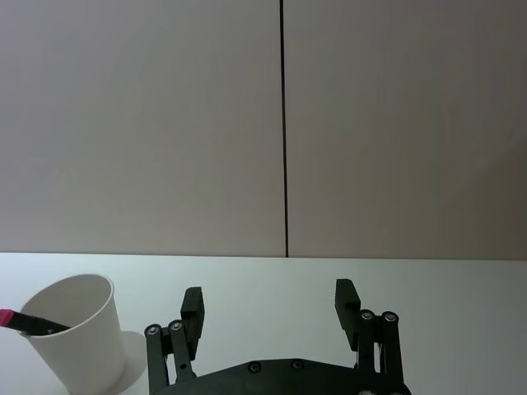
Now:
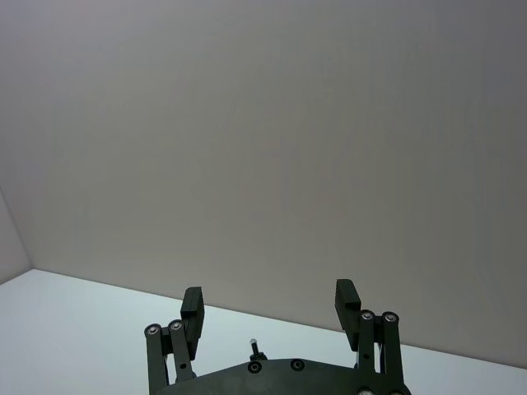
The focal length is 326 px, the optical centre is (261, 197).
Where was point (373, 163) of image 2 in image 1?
[170, 122]
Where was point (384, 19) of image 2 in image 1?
[164, 13]
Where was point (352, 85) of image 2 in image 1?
[147, 61]
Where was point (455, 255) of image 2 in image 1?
[231, 187]
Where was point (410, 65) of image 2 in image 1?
[185, 51]
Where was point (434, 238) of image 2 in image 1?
[217, 176]
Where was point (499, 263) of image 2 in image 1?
[256, 190]
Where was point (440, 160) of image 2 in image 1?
[213, 120]
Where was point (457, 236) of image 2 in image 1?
[230, 173]
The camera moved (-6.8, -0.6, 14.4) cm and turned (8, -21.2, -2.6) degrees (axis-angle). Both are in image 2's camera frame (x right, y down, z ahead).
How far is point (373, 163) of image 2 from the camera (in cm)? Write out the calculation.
Same point in image 1: (170, 122)
Lens distortion: small
Without the rotation = (170, 122) rotated by (-8, 21.2, 2.6) degrees = (296, 170)
Disparity in x = 296 - 373 = -77 px
Pixels from centre = 296 - 261 = 35 px
Depth = (focal length * move right - pixels from centre * move ahead) / disparity = (326 * (-6.8) - 35 * 14.4) / (-77) = (-2216.8 - 504) / (-77) = -2720.8 / (-77) = 35.3 cm
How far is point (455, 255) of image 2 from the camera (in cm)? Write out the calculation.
Same point in image 1: (231, 187)
Lens distortion: small
Without the rotation = (231, 187) rotated by (-8, 21.2, 2.6) degrees = (354, 235)
Disparity in x = 354 - 455 = -101 px
Pixels from centre = 354 - 261 = 93 px
Depth = (focal length * move right - pixels from centre * move ahead) / disparity = (326 * (-6.8) - 93 * 14.4) / (-101) = (-2216.8 - 1339.2) / (-101) = -3556 / (-101) = 35.2 cm
